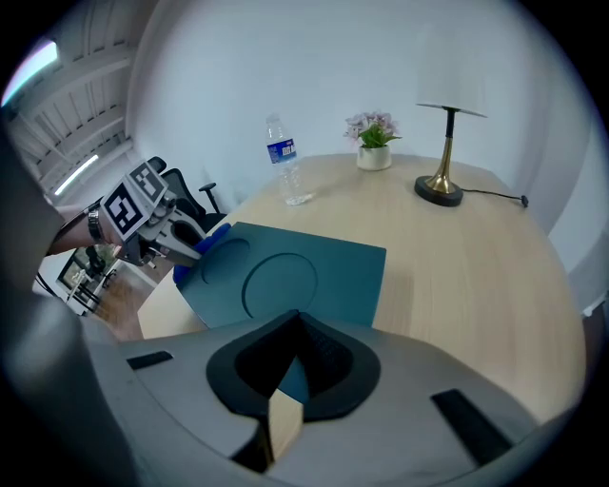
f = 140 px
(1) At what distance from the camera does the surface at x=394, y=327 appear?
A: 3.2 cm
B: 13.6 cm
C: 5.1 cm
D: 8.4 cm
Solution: B
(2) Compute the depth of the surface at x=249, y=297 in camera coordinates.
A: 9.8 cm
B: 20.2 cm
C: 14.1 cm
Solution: C
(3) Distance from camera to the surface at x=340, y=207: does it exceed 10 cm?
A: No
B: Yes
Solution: B
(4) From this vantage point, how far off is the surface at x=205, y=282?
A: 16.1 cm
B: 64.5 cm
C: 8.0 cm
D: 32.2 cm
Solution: A
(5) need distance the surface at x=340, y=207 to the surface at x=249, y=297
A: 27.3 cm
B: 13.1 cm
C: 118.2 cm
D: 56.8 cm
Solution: A
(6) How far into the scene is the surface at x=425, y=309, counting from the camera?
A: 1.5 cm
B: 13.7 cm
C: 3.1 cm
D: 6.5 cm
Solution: B
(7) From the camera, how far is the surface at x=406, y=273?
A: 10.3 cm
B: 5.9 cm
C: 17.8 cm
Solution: C
